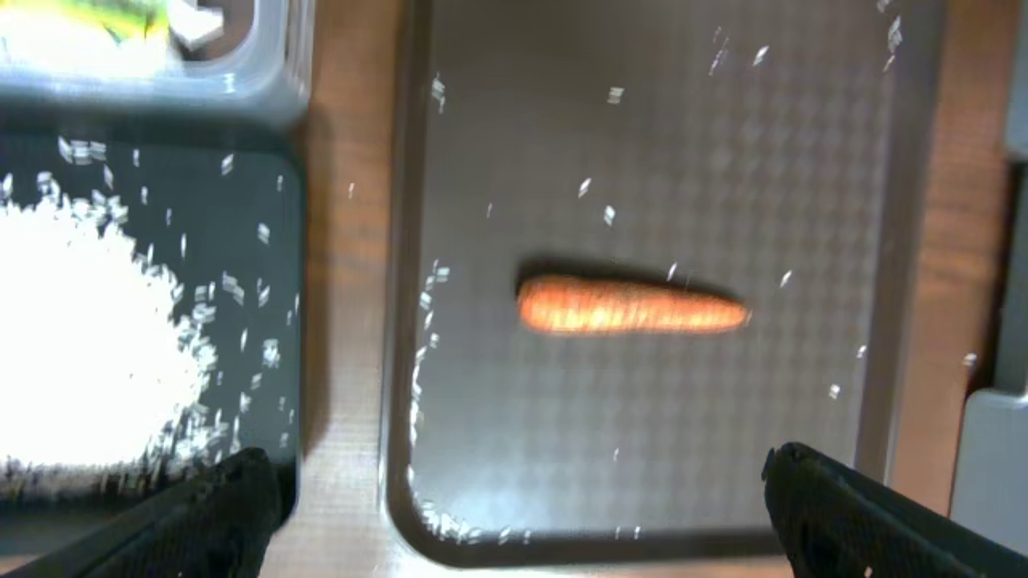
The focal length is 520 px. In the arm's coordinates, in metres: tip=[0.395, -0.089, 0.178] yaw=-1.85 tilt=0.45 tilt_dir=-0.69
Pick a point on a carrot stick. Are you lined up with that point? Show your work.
Carrot stick: pixel (569, 305)
Going straight down, the gripper lands at: (450, 338)
Gap right in the picture ≈ 0.059 m
Gap up in the picture ≈ 0.018 m
Picture right, in the arm's axes = (cos(yaw), sin(yaw)) = (cos(-1.85), sin(-1.85)) = (-0.276, -0.961)
Picture up, in the arm's axes = (-sin(yaw), cos(yaw)) = (0.961, -0.276)
Move = gap right × picture right + gap up × picture up = 0.059 × (-0.276, -0.961) + 0.018 × (0.961, -0.276) = (0.001, -0.062) m
New position = tip + move = (0.395, -0.089) + (0.001, -0.062) = (0.396, -0.151) m
Distance to move = √(0.001² + (-0.062)²) = 0.062 m
Lined up (within 0.02 m)? 0.062 ≥ 0.02, so no
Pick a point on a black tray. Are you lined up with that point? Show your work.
Black tray: pixel (595, 440)
Going straight down, the gripper lands at: (450, 338)
Gap right in the picture ≈ 0.080 m
Gap up in the picture ≈ -0.059 m
Picture right, in the arm's axes = (cos(yaw), sin(yaw)) = (cos(-1.85), sin(-1.85)) = (-0.276, -0.961)
Picture up, in the arm's axes = (-sin(yaw), cos(yaw)) = (0.961, -0.276)
Move = gap right × picture right + gap up × picture up = 0.080 × (-0.276, -0.961) + (-0.059) × (0.961, -0.276) = (-0.079, -0.061) m
New position = tip + move = (0.395, -0.089) + (-0.079, -0.061) = (0.316, -0.150) m
Distance to move = √((-0.079)² + (-0.061)²) = 0.100 m
Lined up (within 0.02 m)? 0.100 ≥ 0.02, so no
